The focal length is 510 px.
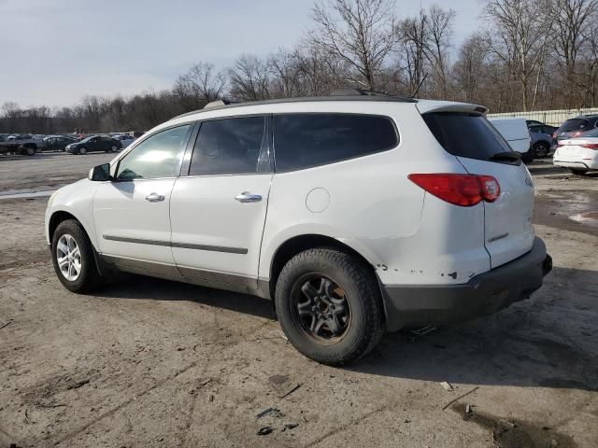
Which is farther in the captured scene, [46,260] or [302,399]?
[46,260]

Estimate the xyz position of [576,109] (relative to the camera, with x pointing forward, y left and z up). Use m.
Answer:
(35.09, -19.01, 7.83)

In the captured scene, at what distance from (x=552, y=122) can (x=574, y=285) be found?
33.9 m

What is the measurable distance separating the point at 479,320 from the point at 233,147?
2.48 meters

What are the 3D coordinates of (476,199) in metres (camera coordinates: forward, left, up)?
(3.07, -1.06, 0.15)

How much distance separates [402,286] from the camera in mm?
3176

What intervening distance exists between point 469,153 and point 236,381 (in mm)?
2125

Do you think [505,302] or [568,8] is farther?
[568,8]

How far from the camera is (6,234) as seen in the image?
8789mm

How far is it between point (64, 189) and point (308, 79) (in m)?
24.0

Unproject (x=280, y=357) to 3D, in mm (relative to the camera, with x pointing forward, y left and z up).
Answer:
(3734, 133, -969)

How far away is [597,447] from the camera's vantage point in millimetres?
2600

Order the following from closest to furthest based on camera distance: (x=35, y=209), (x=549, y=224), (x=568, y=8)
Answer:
1. (x=549, y=224)
2. (x=35, y=209)
3. (x=568, y=8)

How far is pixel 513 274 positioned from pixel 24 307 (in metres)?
4.40

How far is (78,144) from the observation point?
4588cm

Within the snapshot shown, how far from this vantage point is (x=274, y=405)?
3102mm

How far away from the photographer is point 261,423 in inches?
115

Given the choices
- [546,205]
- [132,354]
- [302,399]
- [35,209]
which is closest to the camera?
[302,399]

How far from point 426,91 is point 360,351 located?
3749cm

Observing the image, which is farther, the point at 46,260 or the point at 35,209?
the point at 35,209

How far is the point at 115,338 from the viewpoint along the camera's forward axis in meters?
4.16

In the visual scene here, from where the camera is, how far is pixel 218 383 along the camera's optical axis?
11.1ft

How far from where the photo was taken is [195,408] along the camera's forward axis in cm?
310
